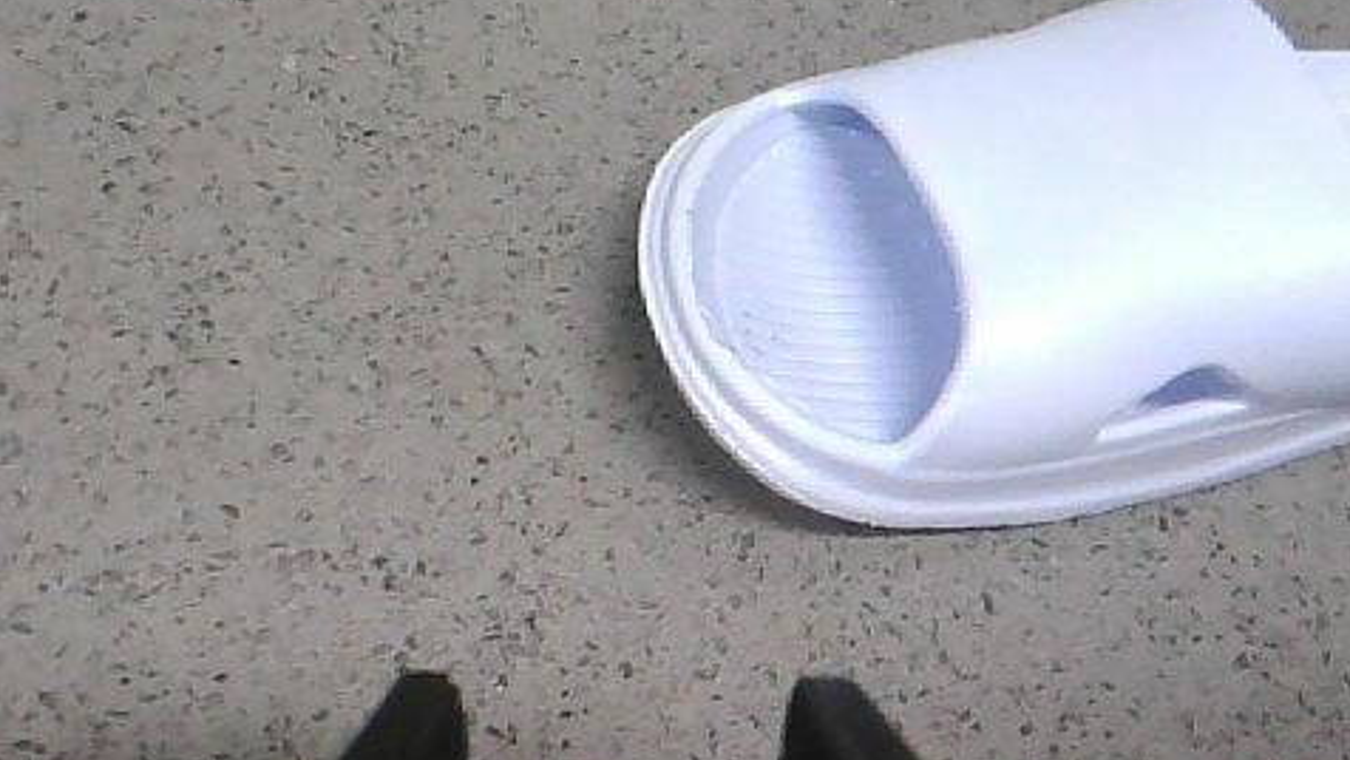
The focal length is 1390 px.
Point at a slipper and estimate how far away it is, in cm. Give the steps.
Position in the image: (1127, 250)
Edges: (1046, 23), (1174, 491)
Span in the image = √((1174 - 1046)² + (491 - 23)²) = 485 px
Physical span ≈ 9.1 cm
Distance = focal length × physical span / span in the image = 1390 × 9.1 / 485 = 26.1 cm
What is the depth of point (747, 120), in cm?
26.1
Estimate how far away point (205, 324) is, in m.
0.248
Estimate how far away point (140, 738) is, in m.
0.211
